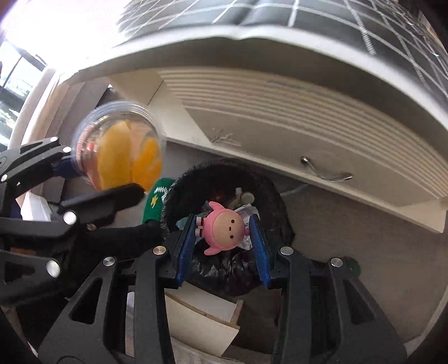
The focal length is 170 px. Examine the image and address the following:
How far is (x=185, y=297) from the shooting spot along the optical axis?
347 mm

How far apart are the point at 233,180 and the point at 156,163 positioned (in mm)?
360

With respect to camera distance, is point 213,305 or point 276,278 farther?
point 213,305

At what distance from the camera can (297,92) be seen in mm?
146

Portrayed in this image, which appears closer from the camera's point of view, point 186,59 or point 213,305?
point 186,59

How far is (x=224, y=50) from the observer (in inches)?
3.41

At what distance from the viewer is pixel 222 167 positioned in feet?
1.186

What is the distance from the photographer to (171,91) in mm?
233

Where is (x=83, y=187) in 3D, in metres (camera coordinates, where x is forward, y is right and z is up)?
(0.680, -0.720, -0.057)

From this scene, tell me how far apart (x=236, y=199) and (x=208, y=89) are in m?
0.320

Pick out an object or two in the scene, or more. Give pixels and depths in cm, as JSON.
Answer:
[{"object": "trash bin", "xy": [277, 202], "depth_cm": 32.2}, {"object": "metal drawer handle", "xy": [332, 179], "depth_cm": 28.8}]

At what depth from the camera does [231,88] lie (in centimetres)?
18.5

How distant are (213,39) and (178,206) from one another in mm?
352

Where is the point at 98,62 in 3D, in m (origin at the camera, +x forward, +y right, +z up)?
(0.123, -0.142, 0.131)

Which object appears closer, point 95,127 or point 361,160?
point 95,127

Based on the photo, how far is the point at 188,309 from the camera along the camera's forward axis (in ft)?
0.991

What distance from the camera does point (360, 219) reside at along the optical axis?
38.3cm

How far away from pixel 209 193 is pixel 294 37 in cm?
42.2
